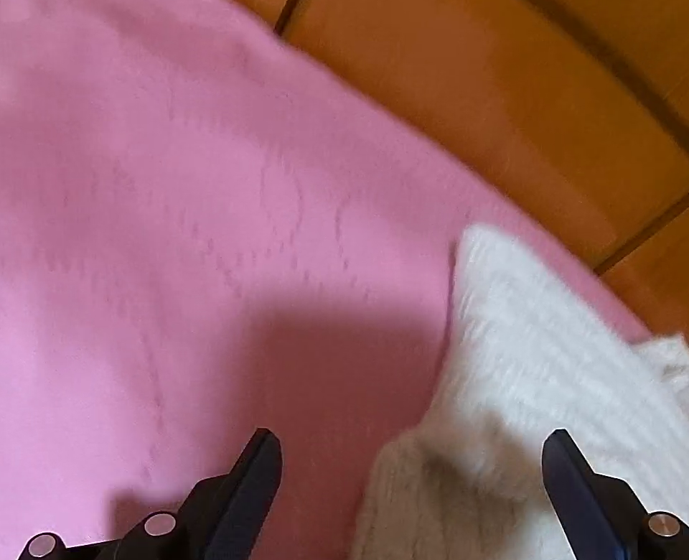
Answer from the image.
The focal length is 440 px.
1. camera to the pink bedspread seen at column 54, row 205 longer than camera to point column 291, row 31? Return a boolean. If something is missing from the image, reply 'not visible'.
False
